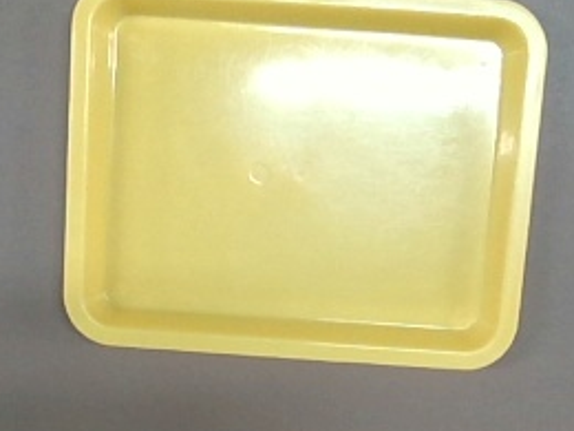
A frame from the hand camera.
**Question:** In this picture, how far from the camera is the yellow tray at (301, 169)?
**Answer:** 64 centimeters

**Question:** how far the yellow tray at (301, 169) from the spot at pixel (224, 80)
**Answer:** 9 centimeters

**Question:** Along the viewing direction, how far away is the spot at pixel (43, 368)?
**Answer:** 66 centimeters

**Question:** The spot at pixel (3, 1): less than 32 centimeters from camera? Yes or no?
**Answer:** no

